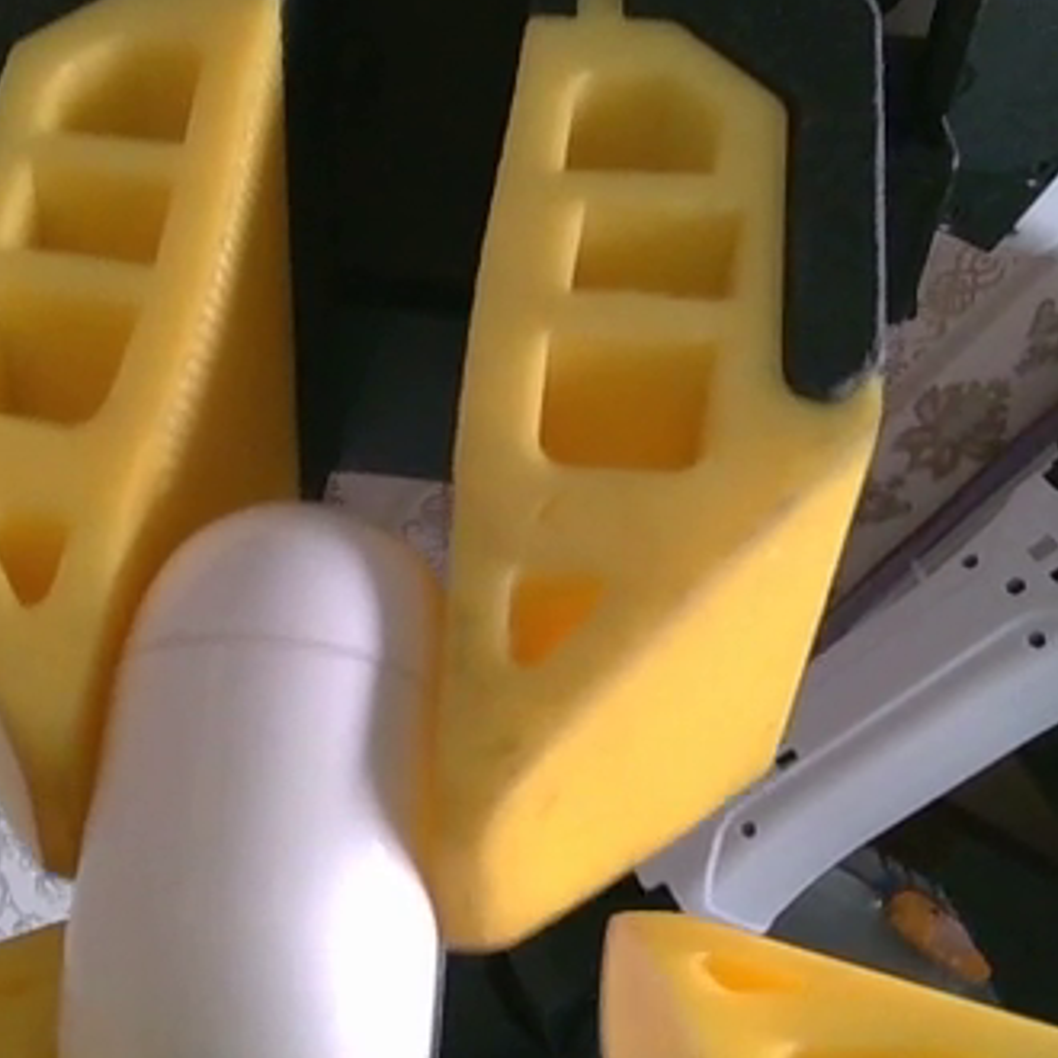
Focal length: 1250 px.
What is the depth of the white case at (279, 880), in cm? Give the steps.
Physical span ≈ 1.9 cm
Edge pixels: (78, 867), (427, 890)
Span in pixels = √((427 - 78)² + (890 - 867)²) = 350 px
Distance = focal length · physical span / span in pixels = 1250 · 1.9 / 350 = 6.8 cm
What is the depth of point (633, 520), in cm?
7.1
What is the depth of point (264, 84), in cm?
9.3
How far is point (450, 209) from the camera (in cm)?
12.8
